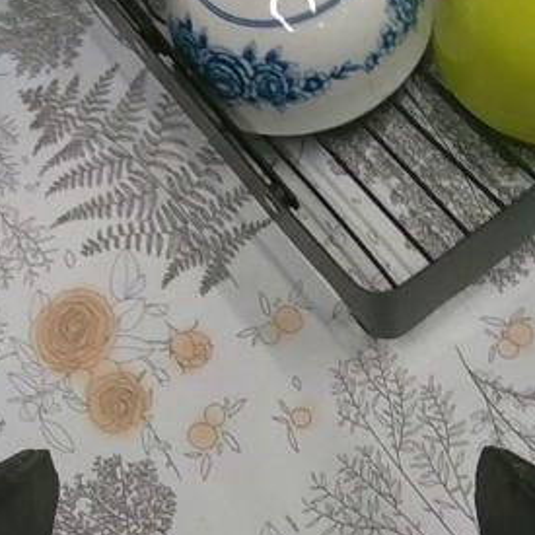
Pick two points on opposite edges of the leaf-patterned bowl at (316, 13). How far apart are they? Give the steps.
Physical size ≈ 10.6 cm
Endpoints: (170, 13), (432, 13)
Size in the image = 432 − 170 = 262 px
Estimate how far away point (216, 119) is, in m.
0.288
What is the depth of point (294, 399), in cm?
31.5
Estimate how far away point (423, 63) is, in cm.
34.3
